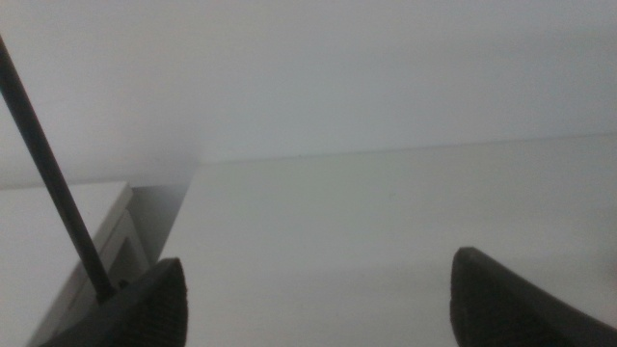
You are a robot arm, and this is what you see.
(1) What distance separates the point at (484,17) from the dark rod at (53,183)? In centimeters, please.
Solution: 55.6
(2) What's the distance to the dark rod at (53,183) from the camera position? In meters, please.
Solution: 0.452
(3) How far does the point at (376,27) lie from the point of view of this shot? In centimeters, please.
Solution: 59.2
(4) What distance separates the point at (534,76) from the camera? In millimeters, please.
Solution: 622
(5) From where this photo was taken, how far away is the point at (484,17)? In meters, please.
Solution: 0.582
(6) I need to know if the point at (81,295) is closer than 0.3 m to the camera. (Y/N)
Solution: N.
